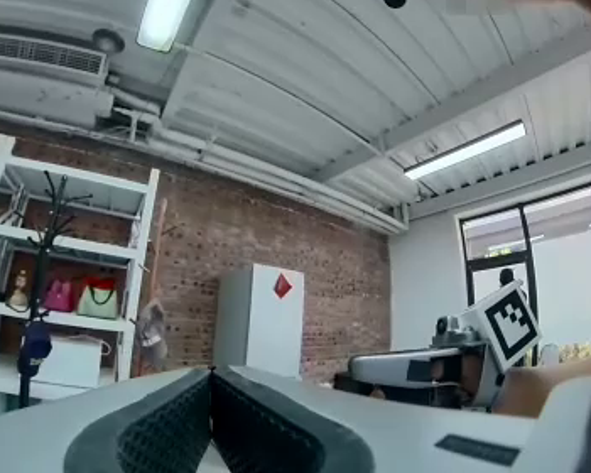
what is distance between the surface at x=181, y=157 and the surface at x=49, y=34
Best guess: 60.0 in.
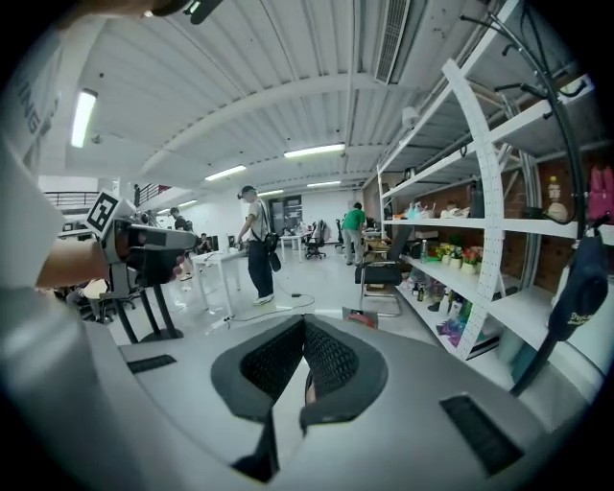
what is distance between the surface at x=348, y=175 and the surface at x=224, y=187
Best guess: 188.8 in.
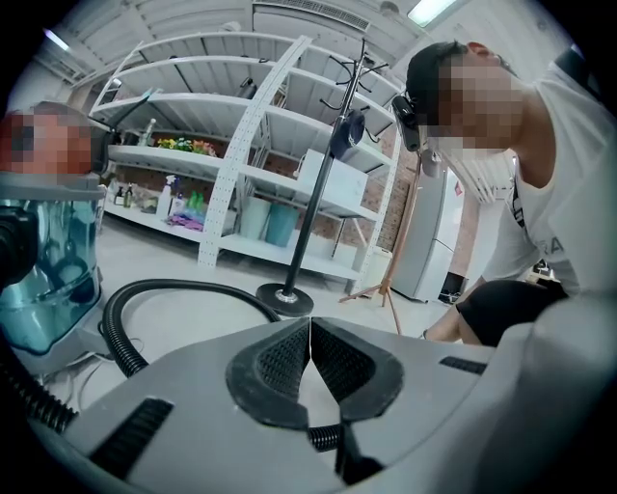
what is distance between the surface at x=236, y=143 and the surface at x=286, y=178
Best guess: 14.1 in.
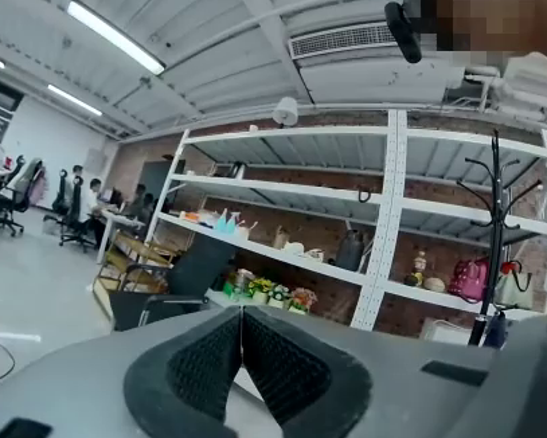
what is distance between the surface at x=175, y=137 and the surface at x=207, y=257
Best guess: 118.6 in.
